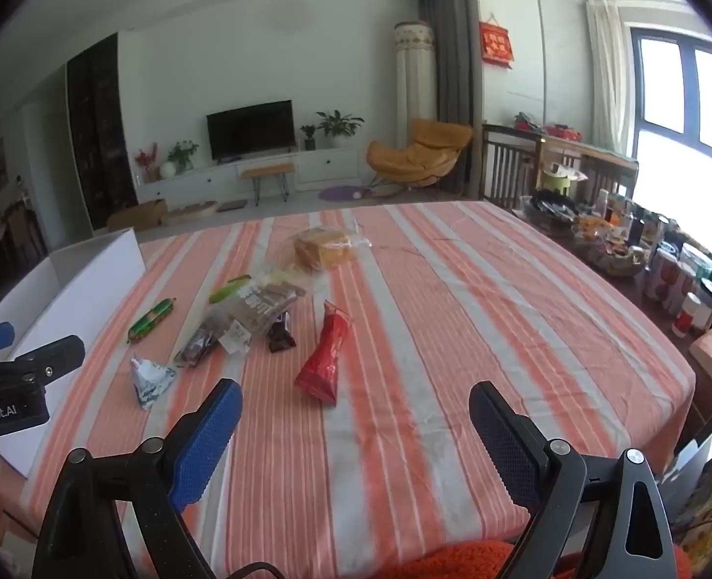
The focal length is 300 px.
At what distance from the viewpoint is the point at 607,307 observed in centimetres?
35.1

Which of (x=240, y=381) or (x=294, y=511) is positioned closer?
(x=294, y=511)

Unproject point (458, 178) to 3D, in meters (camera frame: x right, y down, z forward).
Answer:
(0.920, -1.004, 2.474)

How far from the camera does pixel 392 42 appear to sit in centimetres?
227.4

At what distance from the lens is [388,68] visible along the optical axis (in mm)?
2427

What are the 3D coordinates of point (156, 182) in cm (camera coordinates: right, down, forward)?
(-202.0, -111.0, 245.2)

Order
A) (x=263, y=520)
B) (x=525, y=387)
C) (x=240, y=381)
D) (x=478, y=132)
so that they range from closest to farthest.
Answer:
(x=263, y=520) → (x=525, y=387) → (x=240, y=381) → (x=478, y=132)

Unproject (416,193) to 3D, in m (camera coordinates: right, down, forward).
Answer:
(0.529, -0.843, 2.514)

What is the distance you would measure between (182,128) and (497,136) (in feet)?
9.64

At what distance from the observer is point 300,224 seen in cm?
65.7

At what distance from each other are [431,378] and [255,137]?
9.768 ft

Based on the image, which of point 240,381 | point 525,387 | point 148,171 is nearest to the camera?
point 525,387

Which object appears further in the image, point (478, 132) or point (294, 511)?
point (478, 132)

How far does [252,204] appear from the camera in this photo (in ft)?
8.57

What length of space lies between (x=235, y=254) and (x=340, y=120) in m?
2.59

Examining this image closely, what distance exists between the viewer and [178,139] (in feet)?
7.93

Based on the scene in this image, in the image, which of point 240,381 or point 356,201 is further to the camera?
point 356,201

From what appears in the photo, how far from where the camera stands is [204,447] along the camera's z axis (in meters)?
0.07

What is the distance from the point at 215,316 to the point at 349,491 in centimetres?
24.8

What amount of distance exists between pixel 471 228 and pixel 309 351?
46.1 cm

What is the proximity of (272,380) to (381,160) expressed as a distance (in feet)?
6.82

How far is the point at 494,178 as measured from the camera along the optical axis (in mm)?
2132

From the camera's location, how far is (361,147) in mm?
2781
